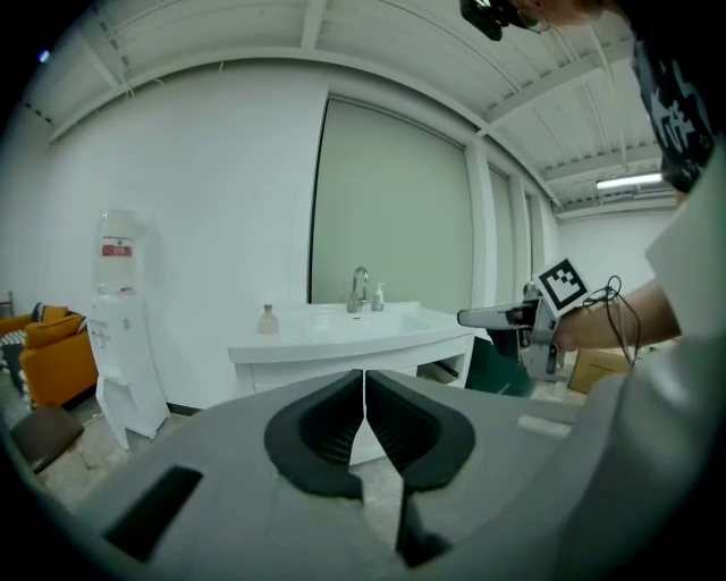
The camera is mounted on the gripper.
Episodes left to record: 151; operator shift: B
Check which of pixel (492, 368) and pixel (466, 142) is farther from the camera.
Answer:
pixel (466, 142)
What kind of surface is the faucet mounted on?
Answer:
A white sink counter
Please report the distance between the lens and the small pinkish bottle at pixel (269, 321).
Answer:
0.584 m
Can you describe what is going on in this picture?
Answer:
A gripper with black jaws points toward a white washbasin counter with a curved metal faucet, set against a white wall and a large pale panel. A water dispenser and orange seating are on the left. On the right, a person's arm is next to another gripper device with a black-and-white square marker on it.
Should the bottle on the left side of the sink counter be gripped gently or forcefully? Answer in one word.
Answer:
Gently
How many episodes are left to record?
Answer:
There are 151 episodes left to record.
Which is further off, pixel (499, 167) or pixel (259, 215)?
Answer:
pixel (499, 167)
